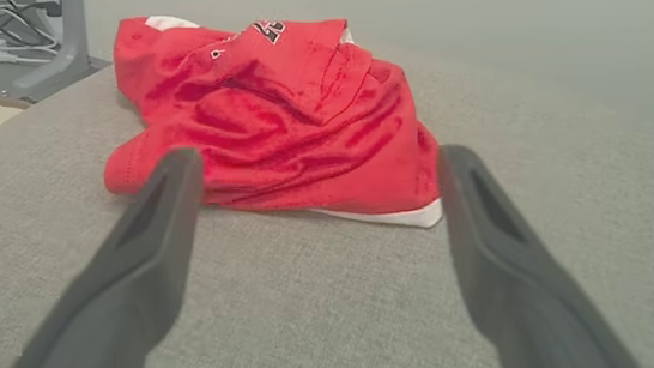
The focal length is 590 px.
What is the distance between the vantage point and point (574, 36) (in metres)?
0.751

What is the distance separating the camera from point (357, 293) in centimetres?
27.2

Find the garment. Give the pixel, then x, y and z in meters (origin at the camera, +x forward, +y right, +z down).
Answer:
[280, 115], at (0.322, -0.025, -0.036)

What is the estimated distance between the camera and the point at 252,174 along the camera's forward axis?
1.001ft

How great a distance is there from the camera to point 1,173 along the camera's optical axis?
1.058ft

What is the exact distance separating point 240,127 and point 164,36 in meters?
0.118

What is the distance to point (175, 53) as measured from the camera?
1.243ft

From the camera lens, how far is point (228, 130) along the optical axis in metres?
0.316

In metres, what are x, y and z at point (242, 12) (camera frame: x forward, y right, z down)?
(0.890, -0.130, -0.259)

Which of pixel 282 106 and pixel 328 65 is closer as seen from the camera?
pixel 282 106

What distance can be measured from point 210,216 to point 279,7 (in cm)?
62.2

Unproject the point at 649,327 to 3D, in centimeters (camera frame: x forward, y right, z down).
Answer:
(27.2, 14.1, 6.2)

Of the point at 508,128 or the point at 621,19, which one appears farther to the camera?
the point at 621,19

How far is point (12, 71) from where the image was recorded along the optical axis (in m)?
1.196

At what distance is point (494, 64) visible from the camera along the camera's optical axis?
0.804 m

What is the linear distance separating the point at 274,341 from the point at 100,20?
2.936 ft

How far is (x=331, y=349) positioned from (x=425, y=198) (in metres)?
0.092

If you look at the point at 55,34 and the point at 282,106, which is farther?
the point at 55,34
